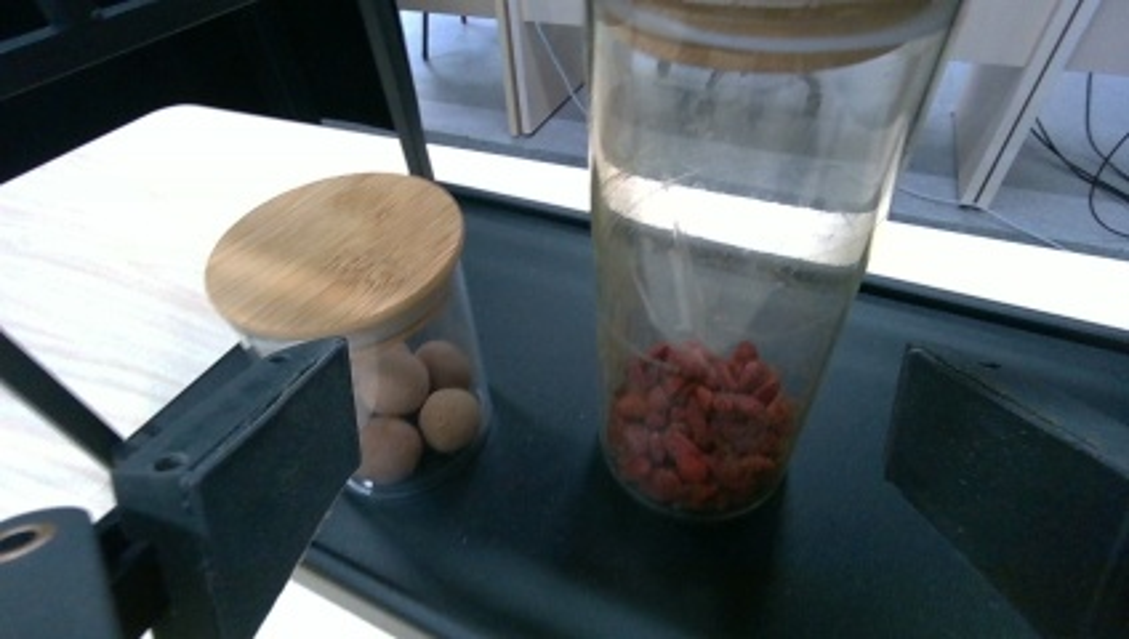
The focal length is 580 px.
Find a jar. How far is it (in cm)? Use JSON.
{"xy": [334, 262], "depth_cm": 14.9}
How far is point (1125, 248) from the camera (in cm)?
120.5
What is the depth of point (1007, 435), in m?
0.067
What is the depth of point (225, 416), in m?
0.059
